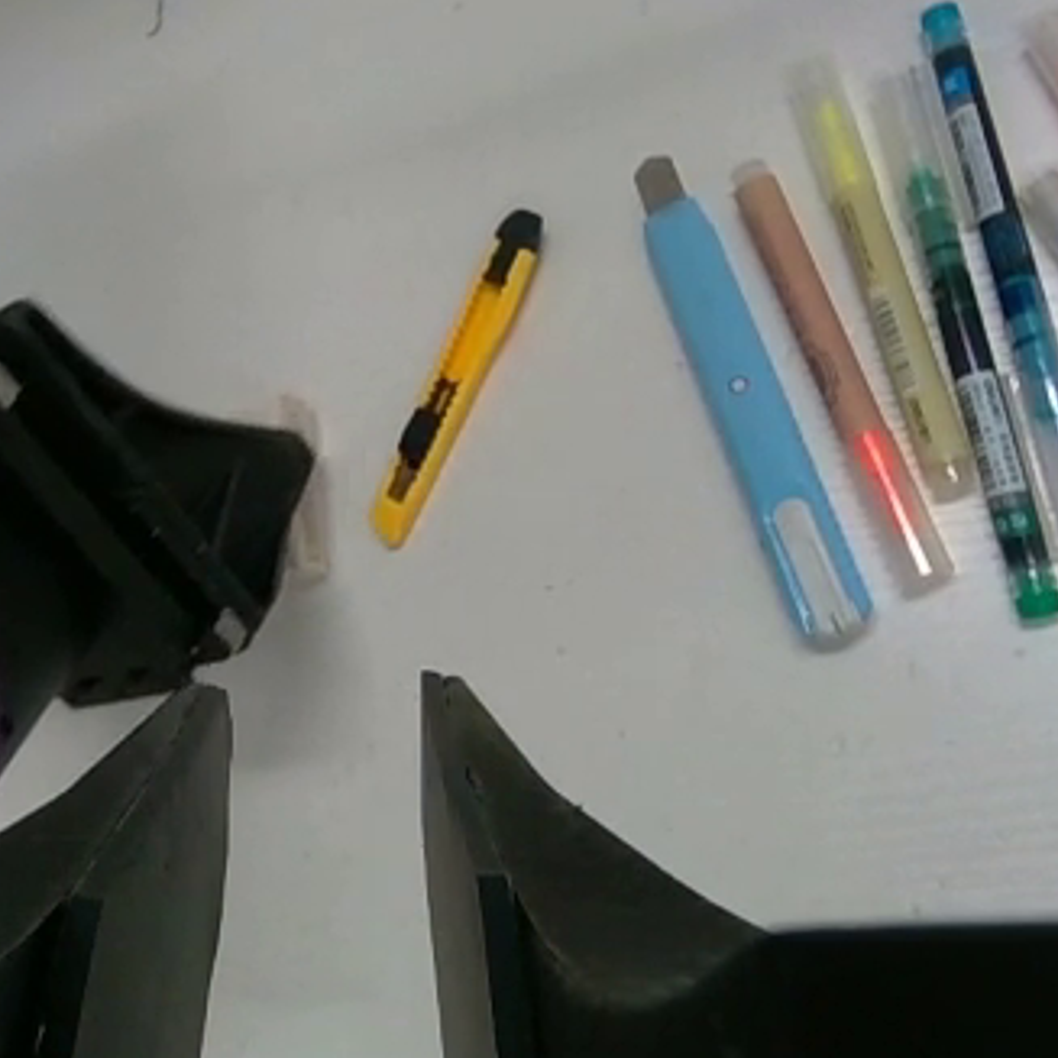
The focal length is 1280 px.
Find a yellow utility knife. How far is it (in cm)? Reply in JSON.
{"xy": [503, 283], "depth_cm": 36.4}
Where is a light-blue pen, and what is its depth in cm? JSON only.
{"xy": [820, 580], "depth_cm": 30.6}
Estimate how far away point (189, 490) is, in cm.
33.2
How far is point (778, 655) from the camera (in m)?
0.317
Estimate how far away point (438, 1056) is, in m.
0.343
